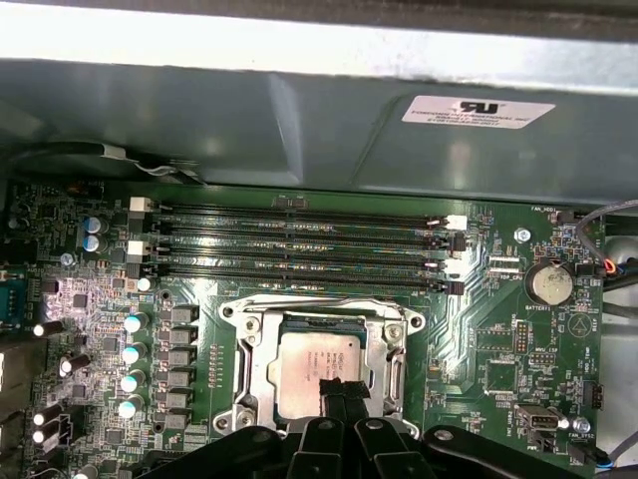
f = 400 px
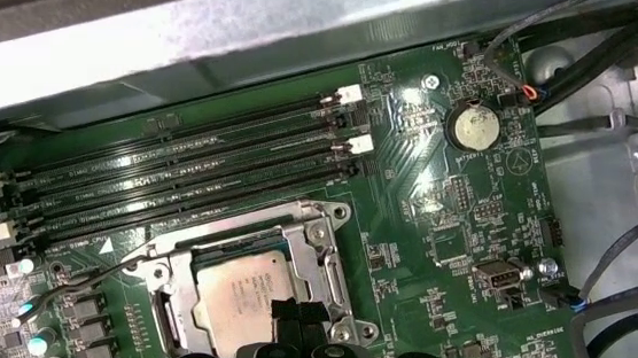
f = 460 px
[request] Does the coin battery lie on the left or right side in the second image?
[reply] Right
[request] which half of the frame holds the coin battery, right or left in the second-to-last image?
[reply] Right
